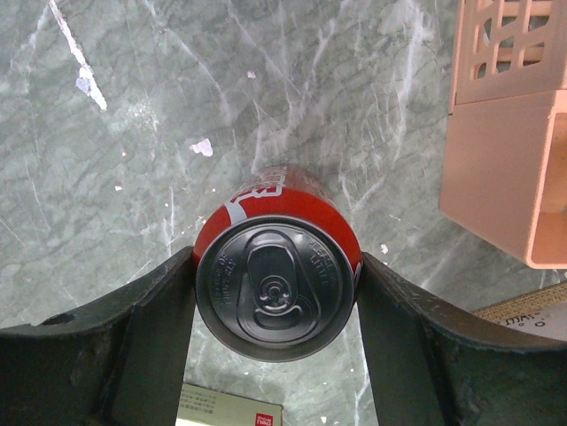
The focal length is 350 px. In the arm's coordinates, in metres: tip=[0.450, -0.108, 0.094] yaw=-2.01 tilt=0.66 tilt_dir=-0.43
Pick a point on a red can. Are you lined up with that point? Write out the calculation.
Red can: at (276, 275)
Going straight down, the gripper lands at: (285, 259)
Error right in the picture ≈ -0.002 m
Error up in the picture ≈ 0.005 m, ignoring height (the point only appears below the landing spot because of the viewpoint)
Picture right, in the arm's axes = (cos(yaw), sin(yaw)) = (cos(-2.01), sin(-2.01)) = (-0.425, -0.905)
Picture up, in the arm's axes = (-sin(yaw), cos(yaw)) = (0.905, -0.425)
Move = error right × picture right + error up × picture up = -0.002 × (-0.425, -0.905) + 0.005 × (0.905, -0.425) = (0.005, 0.000) m
New position = tip + move = (0.450, -0.108) + (0.005, 0.000) = (0.455, -0.108) m
Distance to move = √(0.005² + 0.000²) = 0.005 m
Lined up (within 0.02 m)? 0.005 < 0.02, so yes
